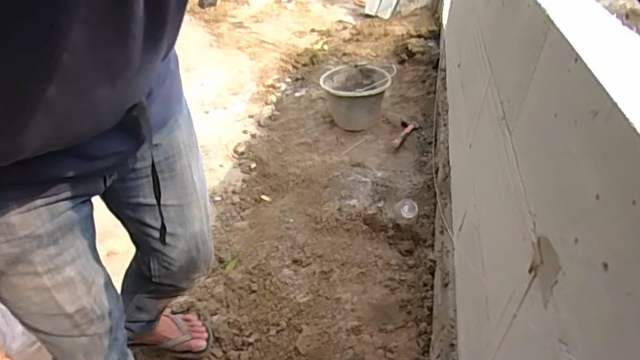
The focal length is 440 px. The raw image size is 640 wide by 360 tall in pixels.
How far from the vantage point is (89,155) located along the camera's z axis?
1.791 ft

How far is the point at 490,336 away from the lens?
64.0 cm

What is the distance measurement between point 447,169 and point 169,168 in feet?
2.859

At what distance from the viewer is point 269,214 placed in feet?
5.041

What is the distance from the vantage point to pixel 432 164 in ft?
5.032

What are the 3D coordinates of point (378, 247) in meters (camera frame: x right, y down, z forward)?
(0.169, 0.197, 1.279)

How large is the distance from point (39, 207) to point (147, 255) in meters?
0.263

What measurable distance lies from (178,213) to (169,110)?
188mm

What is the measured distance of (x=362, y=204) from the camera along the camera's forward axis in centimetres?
143.7

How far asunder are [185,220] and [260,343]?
528 millimetres

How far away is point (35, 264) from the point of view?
0.578 m

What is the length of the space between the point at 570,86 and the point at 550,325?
0.268m

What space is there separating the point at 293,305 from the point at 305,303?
0.112 feet

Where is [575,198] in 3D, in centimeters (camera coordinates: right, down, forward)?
(26.0, 1.8, 44.7)

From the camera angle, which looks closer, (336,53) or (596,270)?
(596,270)

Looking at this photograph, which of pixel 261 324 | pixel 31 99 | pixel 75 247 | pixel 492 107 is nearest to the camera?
pixel 31 99

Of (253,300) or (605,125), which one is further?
(253,300)

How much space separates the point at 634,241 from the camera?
0.340 m

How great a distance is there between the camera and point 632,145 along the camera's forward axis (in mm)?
361

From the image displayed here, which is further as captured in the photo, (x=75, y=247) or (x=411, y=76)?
(x=411, y=76)

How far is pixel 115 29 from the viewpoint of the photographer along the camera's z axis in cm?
31.1

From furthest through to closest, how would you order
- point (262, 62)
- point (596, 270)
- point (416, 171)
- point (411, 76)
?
point (262, 62) → point (411, 76) → point (416, 171) → point (596, 270)

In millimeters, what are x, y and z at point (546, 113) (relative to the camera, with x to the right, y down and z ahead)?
(296, -86, 575)
